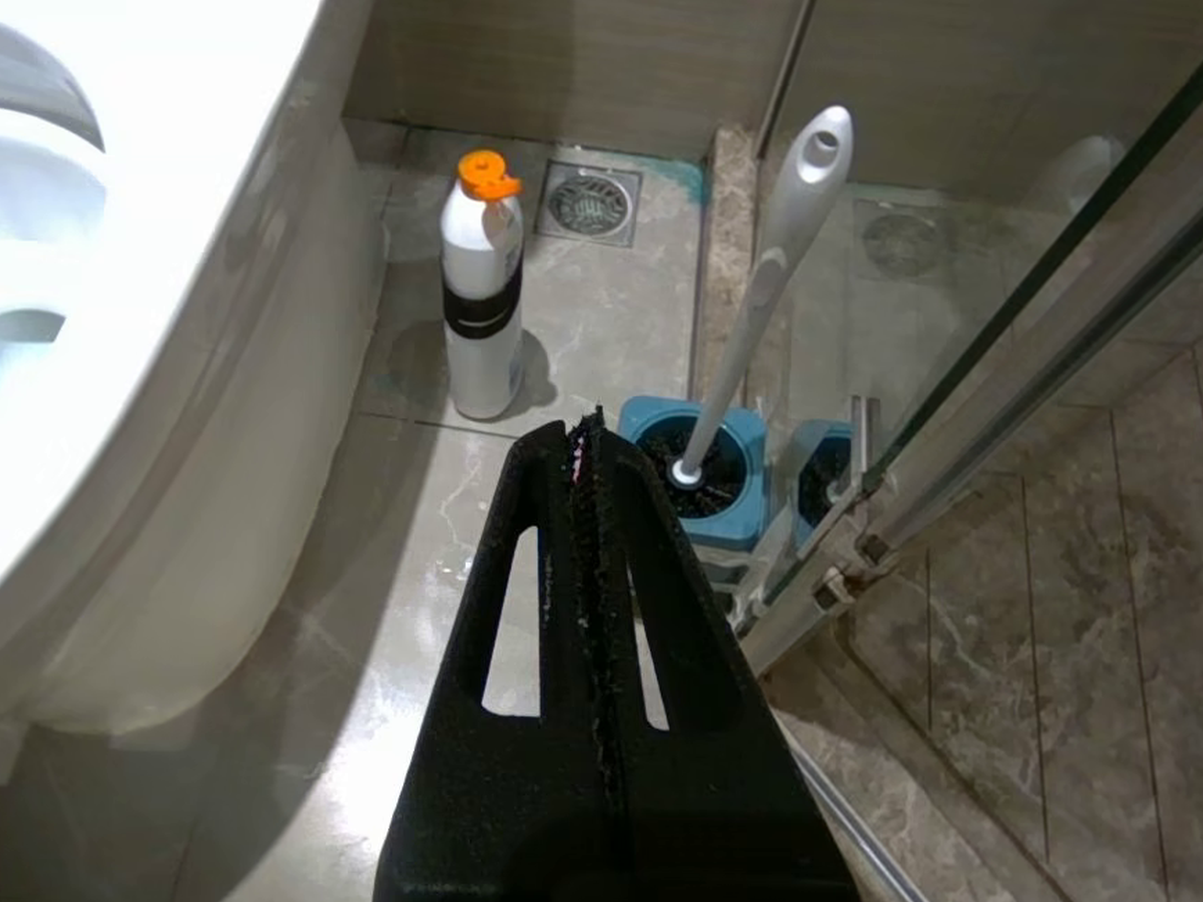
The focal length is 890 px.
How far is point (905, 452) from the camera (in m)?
0.357
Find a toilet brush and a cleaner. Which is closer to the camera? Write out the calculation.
Toilet brush: pixel (772, 259), depth ≈ 39.5 cm
Cleaner: pixel (481, 294), depth ≈ 63.6 cm
Compare the depths: 39.5 < 63.6
Answer: toilet brush
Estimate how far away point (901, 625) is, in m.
0.691
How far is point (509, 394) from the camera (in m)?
0.775
